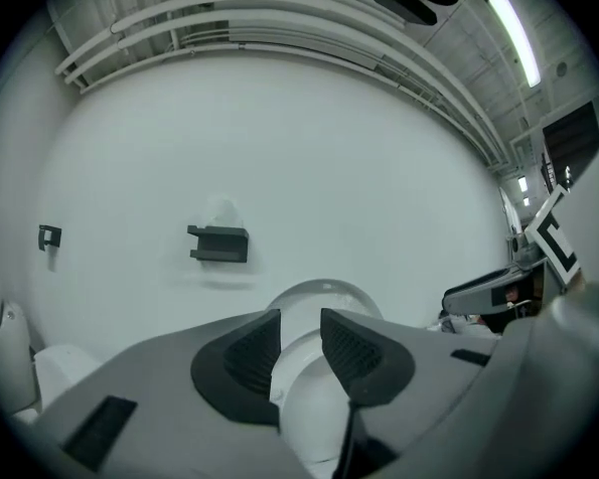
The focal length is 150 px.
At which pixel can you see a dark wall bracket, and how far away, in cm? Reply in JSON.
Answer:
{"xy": [219, 243], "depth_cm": 44.9}

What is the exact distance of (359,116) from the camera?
0.723m

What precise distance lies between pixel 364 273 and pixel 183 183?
772 mm

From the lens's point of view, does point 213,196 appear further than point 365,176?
No

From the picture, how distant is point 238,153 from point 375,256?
0.688 metres

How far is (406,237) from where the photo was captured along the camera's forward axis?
632 millimetres

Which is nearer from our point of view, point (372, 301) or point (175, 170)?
point (372, 301)

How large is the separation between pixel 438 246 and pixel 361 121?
85.3cm

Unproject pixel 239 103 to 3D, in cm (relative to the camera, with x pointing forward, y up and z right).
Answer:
(56.8, 67.5, -30.2)

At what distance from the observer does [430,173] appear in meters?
0.787

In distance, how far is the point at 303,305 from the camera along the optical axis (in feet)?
1.055

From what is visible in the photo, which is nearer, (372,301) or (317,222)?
(372,301)

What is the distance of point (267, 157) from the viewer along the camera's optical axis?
1.805 ft

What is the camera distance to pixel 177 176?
465mm

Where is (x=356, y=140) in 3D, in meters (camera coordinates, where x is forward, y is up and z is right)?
(0.672, 0.514, 0.296)

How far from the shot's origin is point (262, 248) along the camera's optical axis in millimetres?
496

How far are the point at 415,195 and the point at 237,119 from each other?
3.231 ft

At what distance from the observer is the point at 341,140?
0.648 metres
